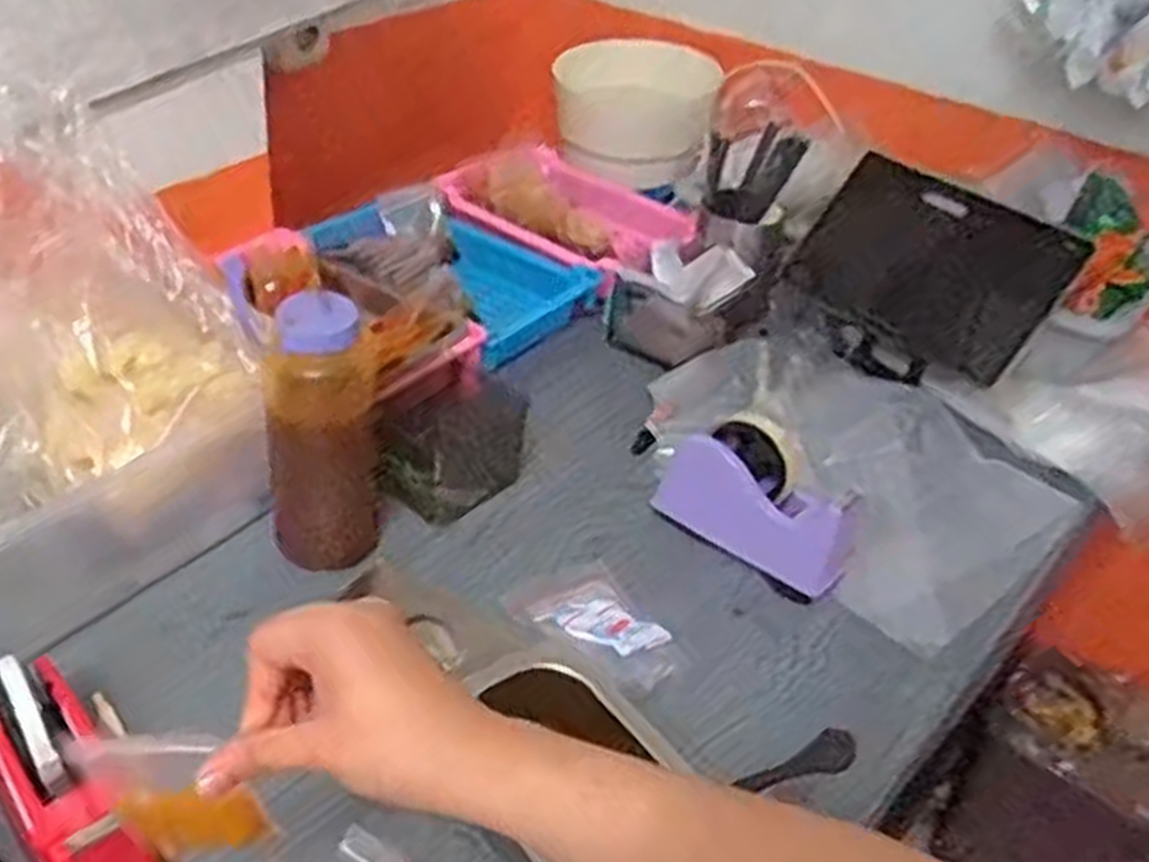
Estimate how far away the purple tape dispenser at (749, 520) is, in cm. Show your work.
Edges: (670, 448), (847, 554)
Physical span ≈ 16.7 cm
Apparent span = √((847 - 670)² + (554 - 448)²) = 206 px
Focal length ≈ 1040 px
Depth = focal length × physical span / apparent span = 1040 × 16.7 / 206 = 84.3 cm
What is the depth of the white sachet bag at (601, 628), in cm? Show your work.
Edges: (528, 582), (670, 676)
Physical span ≈ 12.6 cm
Apparent span = √((670 - 528)² + (676 - 582)²) = 170 px
Depth = focal length × physical span / apparent span = 1040 × 12.6 / 170 = 77.1 cm
